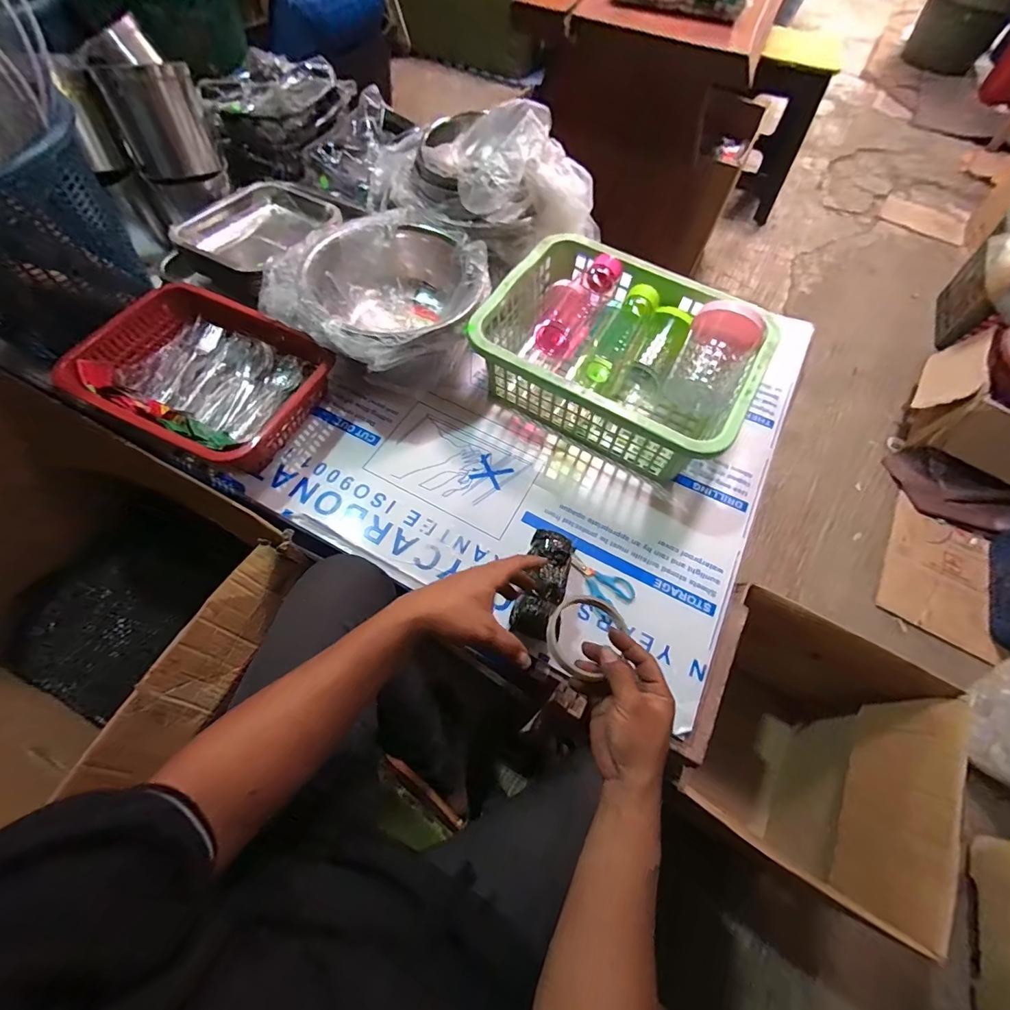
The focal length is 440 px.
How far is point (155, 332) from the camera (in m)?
0.623
